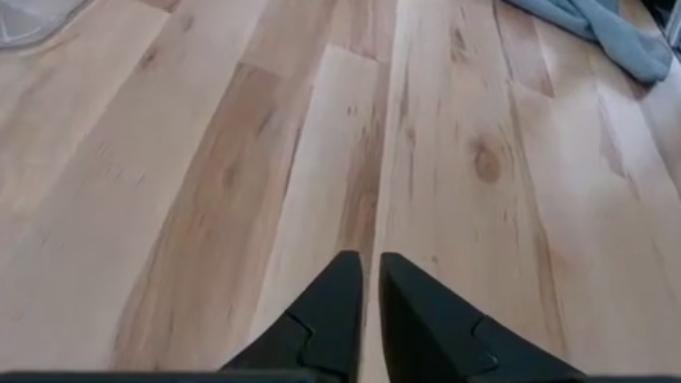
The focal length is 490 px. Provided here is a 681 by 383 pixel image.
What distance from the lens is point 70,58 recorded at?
23.1 centimetres

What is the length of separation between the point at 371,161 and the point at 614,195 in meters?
0.174

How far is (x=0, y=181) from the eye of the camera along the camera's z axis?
182mm

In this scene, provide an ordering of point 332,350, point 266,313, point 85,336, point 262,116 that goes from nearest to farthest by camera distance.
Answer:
1. point 332,350
2. point 85,336
3. point 266,313
4. point 262,116

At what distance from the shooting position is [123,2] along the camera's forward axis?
0.884 feet

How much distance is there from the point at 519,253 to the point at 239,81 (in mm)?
173

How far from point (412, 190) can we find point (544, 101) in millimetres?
172

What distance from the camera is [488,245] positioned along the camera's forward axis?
0.828 ft

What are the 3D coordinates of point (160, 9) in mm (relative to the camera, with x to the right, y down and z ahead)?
(-102, -103, 277)

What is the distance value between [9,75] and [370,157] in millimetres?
172

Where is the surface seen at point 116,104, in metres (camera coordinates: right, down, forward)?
(-0.103, -0.040, 0.224)

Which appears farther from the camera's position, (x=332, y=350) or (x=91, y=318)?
(x=91, y=318)

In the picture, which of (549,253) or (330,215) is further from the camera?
(549,253)

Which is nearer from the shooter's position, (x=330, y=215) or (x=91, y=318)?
(x=91, y=318)

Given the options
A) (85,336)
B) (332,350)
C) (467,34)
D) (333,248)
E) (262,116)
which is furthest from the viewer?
(467,34)

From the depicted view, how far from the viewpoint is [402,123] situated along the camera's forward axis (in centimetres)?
28.9

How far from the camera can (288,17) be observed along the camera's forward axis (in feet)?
1.039

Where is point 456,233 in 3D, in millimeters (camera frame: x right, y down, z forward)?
(59, 21, 250)

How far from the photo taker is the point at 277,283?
197 mm

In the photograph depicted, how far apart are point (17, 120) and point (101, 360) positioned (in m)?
0.110

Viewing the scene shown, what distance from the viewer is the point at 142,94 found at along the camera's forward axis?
0.233 meters

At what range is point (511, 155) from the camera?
12.10 inches

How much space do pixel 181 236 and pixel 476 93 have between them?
0.229m
